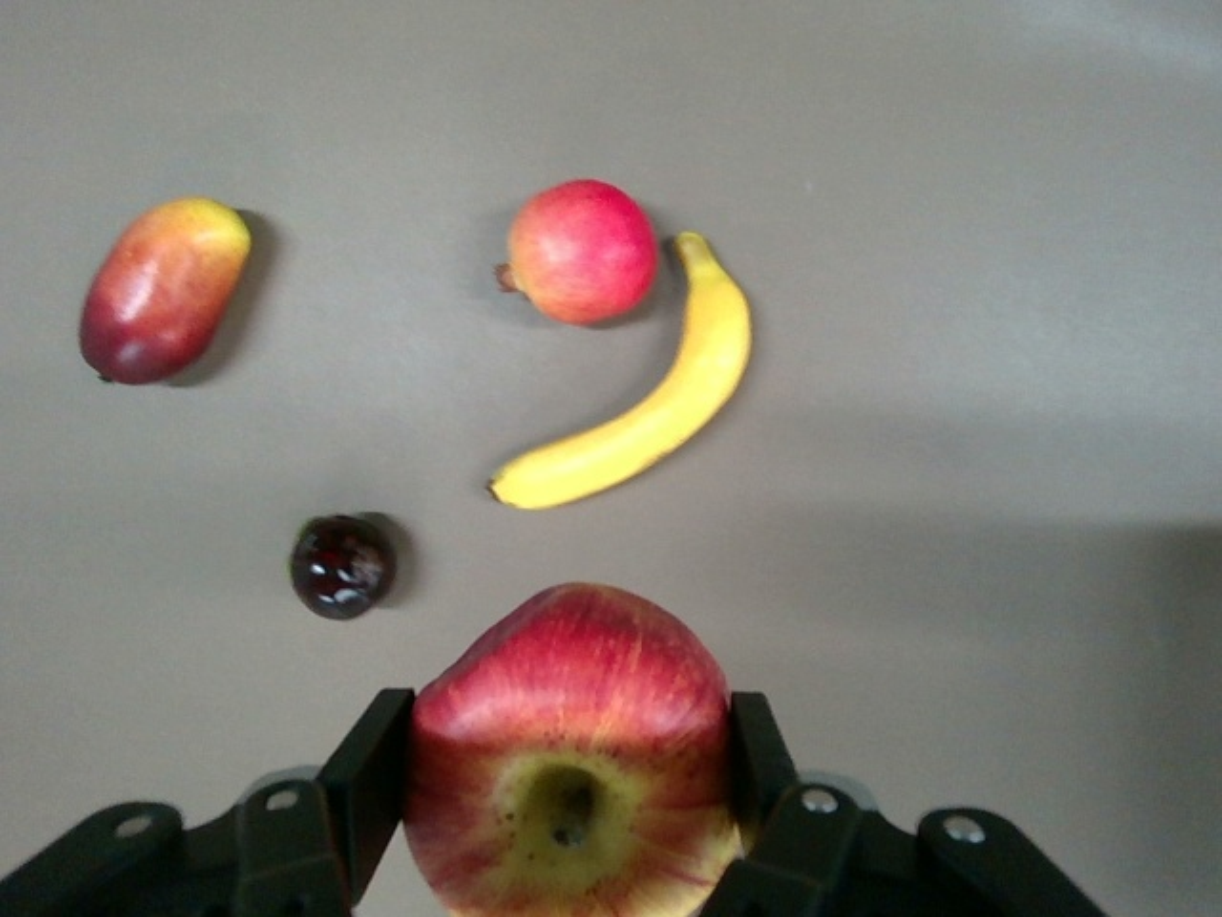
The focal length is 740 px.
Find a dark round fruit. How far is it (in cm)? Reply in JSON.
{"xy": [344, 566], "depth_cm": 42.0}
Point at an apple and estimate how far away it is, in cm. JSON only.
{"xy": [569, 736], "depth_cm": 12.8}
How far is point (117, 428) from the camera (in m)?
0.468
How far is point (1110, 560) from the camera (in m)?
0.444
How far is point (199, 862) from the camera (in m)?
0.104
